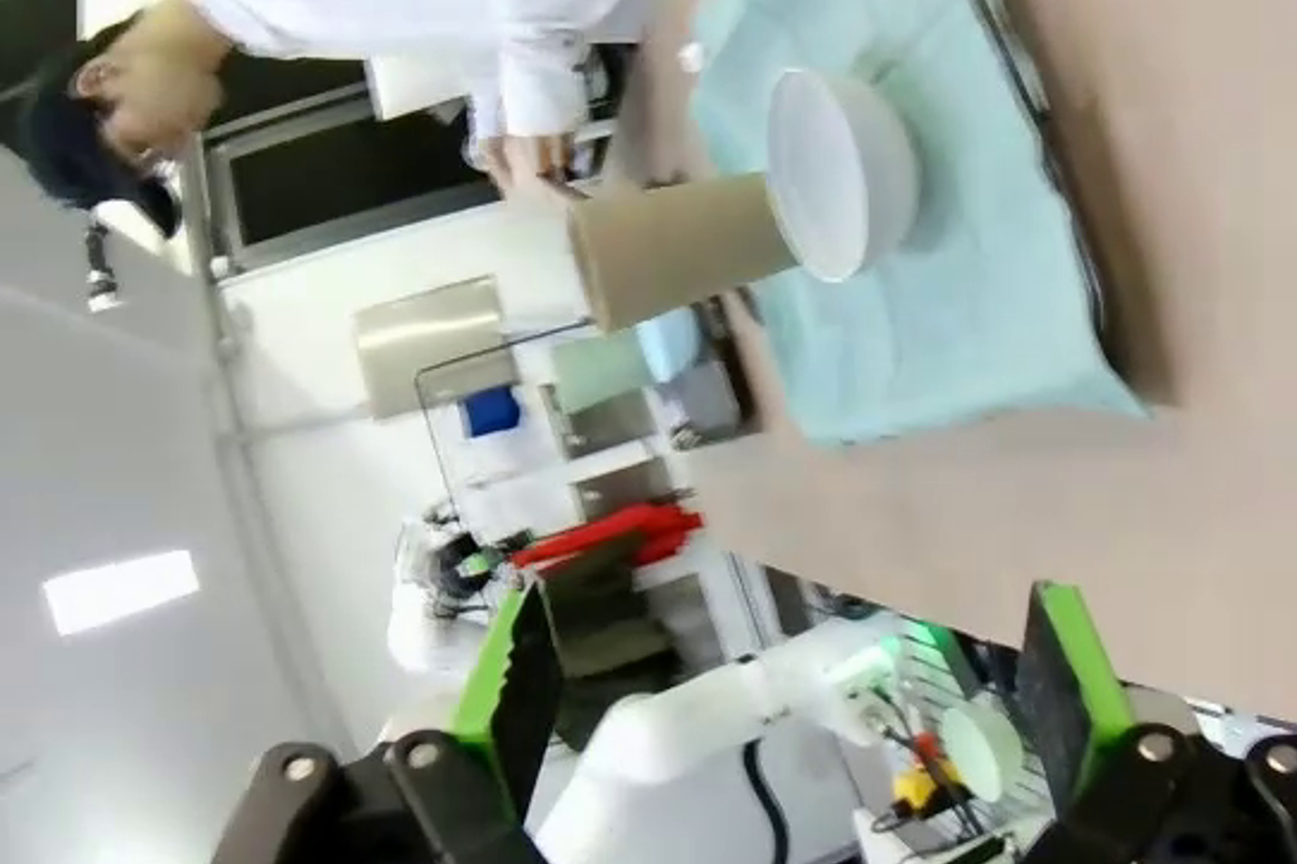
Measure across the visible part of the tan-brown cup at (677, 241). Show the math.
Real span ≈ 7.4 cm
Endpoints: (659, 190), (698, 300)
Span in the image = √((698 − 659)² + (300 − 190)²) = 117 px
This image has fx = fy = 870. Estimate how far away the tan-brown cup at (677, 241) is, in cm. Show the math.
Distance = focal length × real span / span in the image = 870 × 7.4 / 117 = 55.0 cm
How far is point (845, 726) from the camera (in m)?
1.106
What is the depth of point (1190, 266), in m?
0.297
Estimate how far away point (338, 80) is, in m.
4.530
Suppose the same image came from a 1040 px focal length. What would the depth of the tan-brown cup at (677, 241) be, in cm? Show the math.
Distance = focal length × real span / span in the image = 1040 × 7.4 / 117 = 65.8 cm
